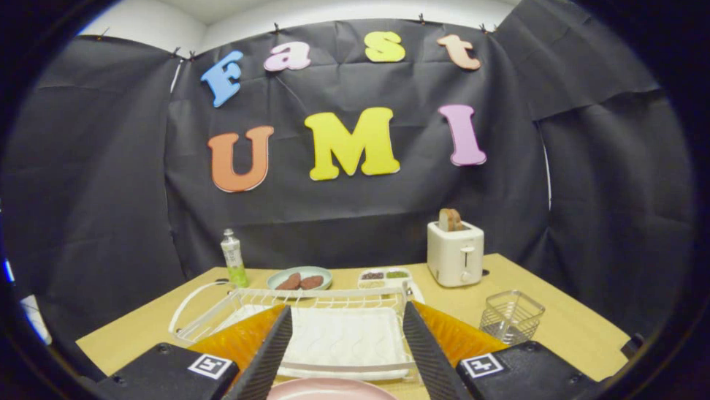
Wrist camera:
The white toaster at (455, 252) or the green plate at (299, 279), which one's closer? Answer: white toaster
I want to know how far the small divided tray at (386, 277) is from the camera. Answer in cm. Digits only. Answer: 69
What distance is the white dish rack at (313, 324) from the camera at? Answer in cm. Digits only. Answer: 42
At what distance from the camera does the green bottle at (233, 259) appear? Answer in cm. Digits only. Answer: 61
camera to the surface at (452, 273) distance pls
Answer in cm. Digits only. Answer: 55
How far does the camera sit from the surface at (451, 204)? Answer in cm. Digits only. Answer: 90
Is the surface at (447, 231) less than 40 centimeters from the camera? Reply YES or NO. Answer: NO
